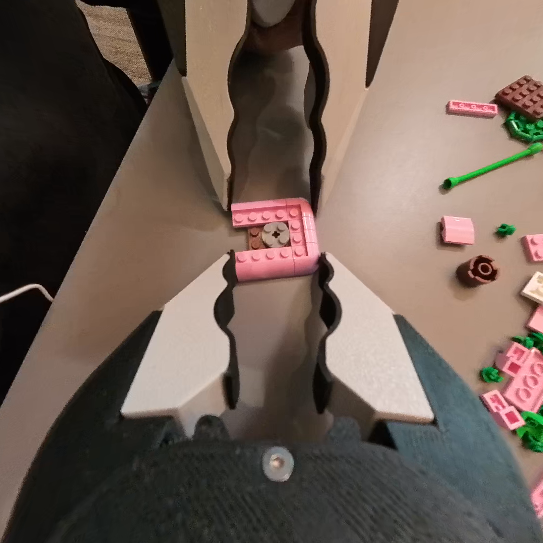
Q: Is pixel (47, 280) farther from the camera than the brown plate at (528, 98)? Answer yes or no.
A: No
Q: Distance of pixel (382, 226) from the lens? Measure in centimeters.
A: 16.2
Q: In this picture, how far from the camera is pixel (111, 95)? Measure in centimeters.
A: 19.3
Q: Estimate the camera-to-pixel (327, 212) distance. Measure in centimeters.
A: 16.5
